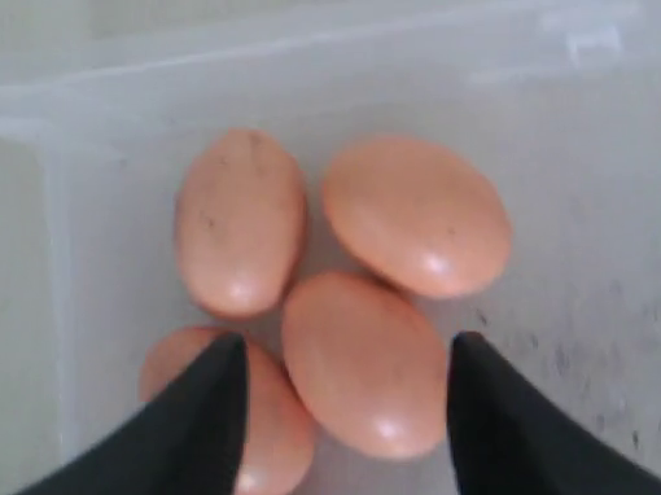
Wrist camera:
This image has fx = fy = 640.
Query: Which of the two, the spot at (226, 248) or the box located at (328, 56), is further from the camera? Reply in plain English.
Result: The box located at (328, 56), by depth.
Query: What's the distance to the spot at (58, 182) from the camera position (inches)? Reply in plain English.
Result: Maybe 9.7 in.
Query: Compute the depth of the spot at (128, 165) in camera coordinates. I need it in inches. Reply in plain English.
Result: Around 9.5 in.
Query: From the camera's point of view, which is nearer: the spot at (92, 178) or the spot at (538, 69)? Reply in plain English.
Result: It's the spot at (538, 69).
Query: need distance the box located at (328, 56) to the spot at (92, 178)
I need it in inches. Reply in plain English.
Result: Somewhere around 4.0 in.
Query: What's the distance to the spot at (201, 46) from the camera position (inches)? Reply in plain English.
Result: I'd estimate 9.5 in.
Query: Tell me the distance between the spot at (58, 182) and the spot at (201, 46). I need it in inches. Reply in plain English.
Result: Best guess: 2.9 in.
